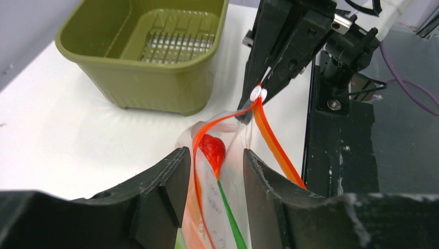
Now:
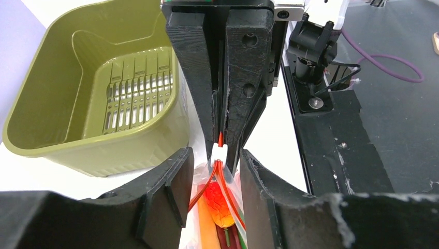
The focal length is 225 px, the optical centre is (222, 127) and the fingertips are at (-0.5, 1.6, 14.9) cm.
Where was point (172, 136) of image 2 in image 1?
[197, 89]
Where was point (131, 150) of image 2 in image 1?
[159, 86]
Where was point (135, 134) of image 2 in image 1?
[171, 69]
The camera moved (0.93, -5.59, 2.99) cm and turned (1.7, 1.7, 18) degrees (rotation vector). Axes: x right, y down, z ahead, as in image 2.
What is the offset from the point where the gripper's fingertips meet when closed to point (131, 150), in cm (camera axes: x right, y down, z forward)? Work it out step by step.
In image 1: (159, 86)
Lens distortion: small
With the camera's turn undone = (159, 86) rotated by (-1.7, -1.7, -18) degrees = (143, 115)
Shift in y = 115 - 150 = -35 px
Pixels from centre = 115 - 127 = -12 px
Depth = (focal length × move down - pixels from centre × move ahead) / shift = (225 × (-5.59) - (-12) × 2.99) / (-35) = (-1257.75 - (-35.88)) / (-35) = -1221.87 / (-35) = 34.9 cm
Right of the camera ≈ -14.2 cm
Down from the camera ≈ 3.7 cm
Offset = (right, down, depth) - fingertips = (-14.2, 3.7, 34.9) - (-0.5, 1.6, 14.9) = (-13.7, 2.1, 20.0) cm
Between the fingers? no
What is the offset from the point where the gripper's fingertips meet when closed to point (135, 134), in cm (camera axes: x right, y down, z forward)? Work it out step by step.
In image 1: (171, 69)
Lens distortion: small
With the camera's turn undone = (171, 69) rotated by (-1.7, -1.7, -18) degrees = (150, 95)
Shift in y = 95 - 134 = -39 px
Pixels from centre = 95 - 127 = -32 px
Depth = (focal length × move down - pixels from centre × move ahead) / shift = (225 × (-5.59) - (-32) × 2.99) / (-39) = (-1257.75 - (-95.68)) / (-39) = -1162.07 / (-39) = 29.8 cm
Right of the camera = (x - centre x) × depth / focal length = (135 - 222) × 29.8 / 225 = -11.5 cm
Down from the camera = (y - centre y) × depth / focal length = (134 - 127) × 29.8 / 225 = 0.9 cm
Offset = (right, down, depth) - fingertips = (-11.5, 0.9, 29.8) - (-0.5, 1.6, 14.9) = (-11.0, -0.7, 14.9) cm
Between the fingers? no
